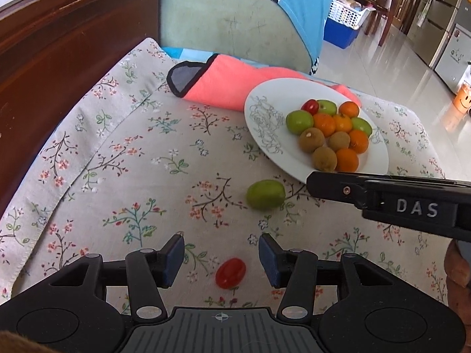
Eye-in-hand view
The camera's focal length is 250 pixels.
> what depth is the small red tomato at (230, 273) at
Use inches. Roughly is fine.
7
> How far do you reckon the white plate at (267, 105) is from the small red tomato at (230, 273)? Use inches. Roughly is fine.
9
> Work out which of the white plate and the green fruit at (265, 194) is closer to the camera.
green fruit
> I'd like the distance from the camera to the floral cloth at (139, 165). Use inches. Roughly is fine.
10
